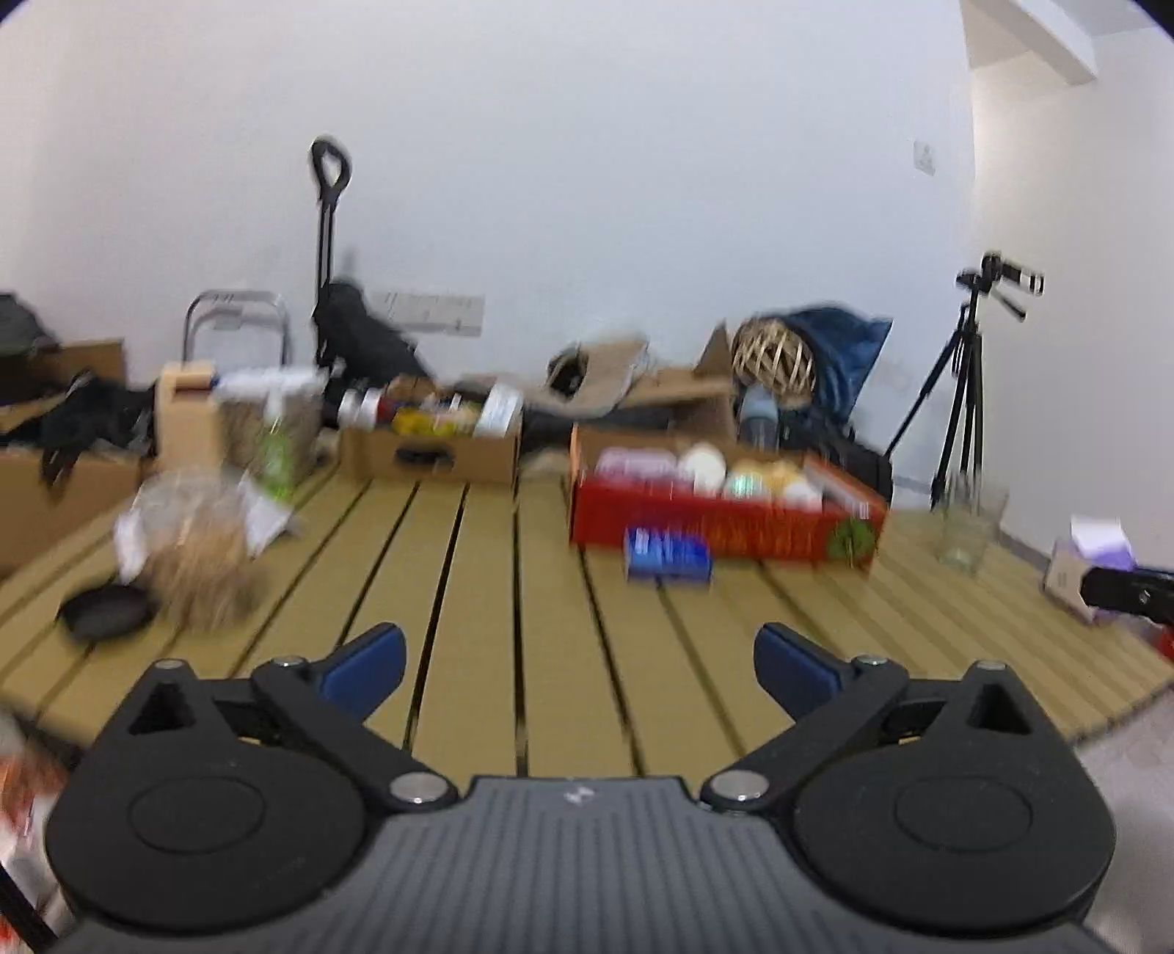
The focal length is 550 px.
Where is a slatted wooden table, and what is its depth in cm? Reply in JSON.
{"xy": [513, 587], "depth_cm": 44.1}
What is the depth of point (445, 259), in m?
1.116
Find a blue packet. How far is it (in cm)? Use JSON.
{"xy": [668, 553], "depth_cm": 46.9}
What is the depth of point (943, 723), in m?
0.066
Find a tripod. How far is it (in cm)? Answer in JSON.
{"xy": [962, 388], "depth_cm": 107.0}
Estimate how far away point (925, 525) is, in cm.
70.3
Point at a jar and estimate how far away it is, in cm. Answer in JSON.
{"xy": [197, 557], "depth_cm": 29.1}
